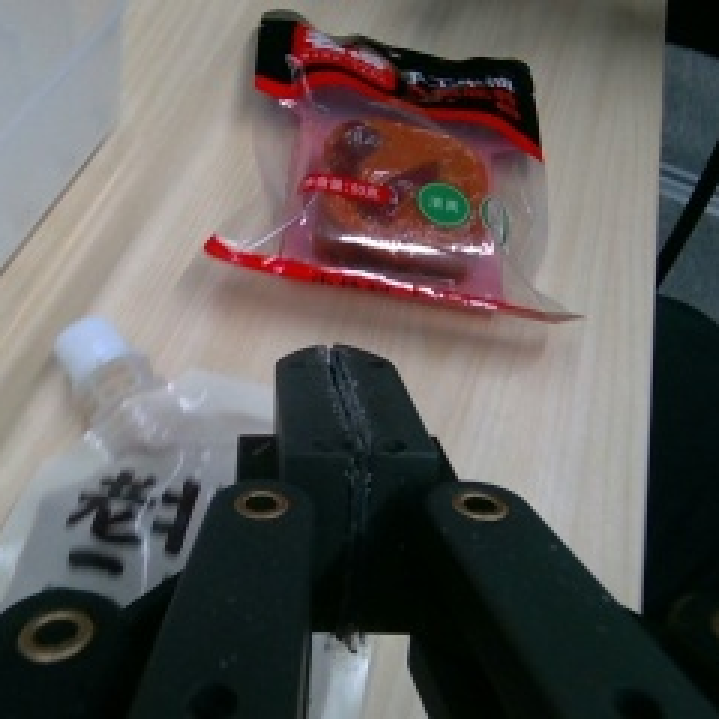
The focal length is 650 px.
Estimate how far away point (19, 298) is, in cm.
19.5
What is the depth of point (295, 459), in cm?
7.2
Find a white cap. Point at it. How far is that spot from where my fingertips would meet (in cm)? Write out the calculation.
Where the fingertips would meet: at (328, 403), depth ≈ 11.4 cm
White cap: at (88, 346), depth ≈ 16.9 cm
Forward = object depth - fingertip depth = 16.9 - 11.4 = 5.5 cm
Right of the fingertips ≈ -5.8 cm
Down from the fingertips ≈ -1.1 cm
Straight-line distance = √(forward² + right² + down²) = √(5.5² + (-5.8)² + (-1.1)²) = 8.1 cm
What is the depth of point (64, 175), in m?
0.21
